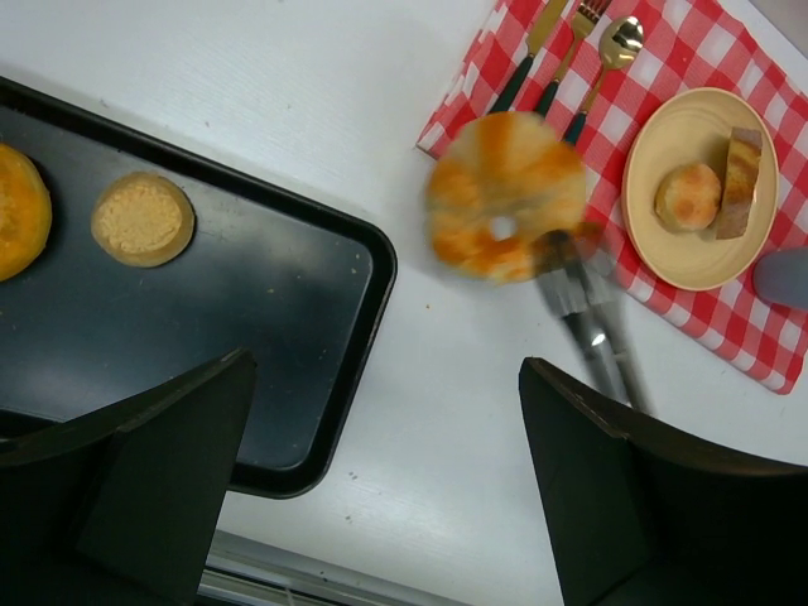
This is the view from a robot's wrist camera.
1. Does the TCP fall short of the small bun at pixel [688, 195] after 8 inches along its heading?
yes
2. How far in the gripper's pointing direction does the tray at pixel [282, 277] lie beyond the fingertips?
approx. 0.197 metres
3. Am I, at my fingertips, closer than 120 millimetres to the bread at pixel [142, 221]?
no
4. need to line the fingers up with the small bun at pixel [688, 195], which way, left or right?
right
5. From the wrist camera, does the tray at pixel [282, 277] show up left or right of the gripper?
left
